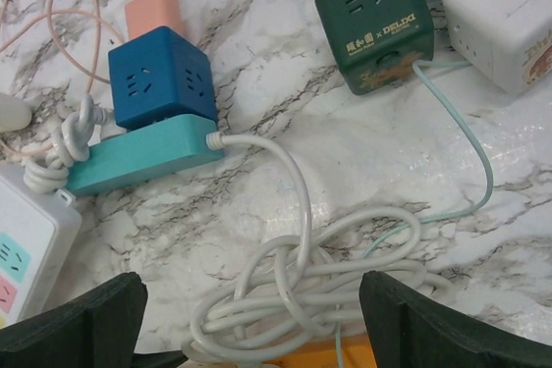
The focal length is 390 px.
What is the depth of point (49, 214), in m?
0.298
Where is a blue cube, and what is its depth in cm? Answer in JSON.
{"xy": [161, 76], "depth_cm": 27.4}
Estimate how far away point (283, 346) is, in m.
0.241
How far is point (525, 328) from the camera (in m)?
0.243
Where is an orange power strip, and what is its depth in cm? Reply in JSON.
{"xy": [311, 365], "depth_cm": 26.5}
